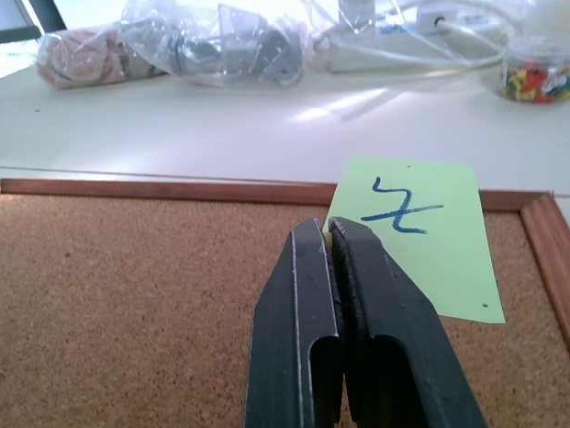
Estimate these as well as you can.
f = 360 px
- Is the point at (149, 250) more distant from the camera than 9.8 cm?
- yes
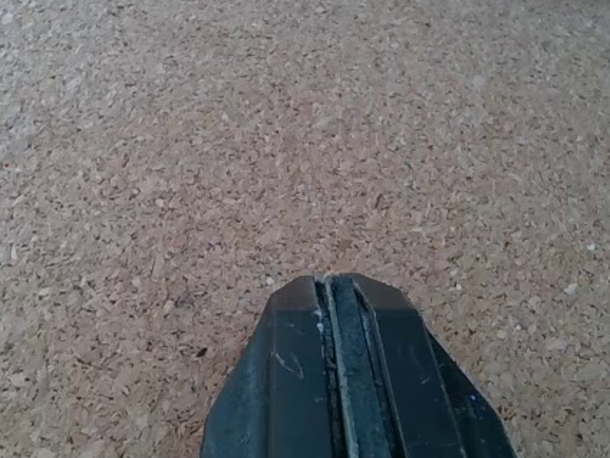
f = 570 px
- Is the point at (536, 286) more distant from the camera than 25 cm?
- no
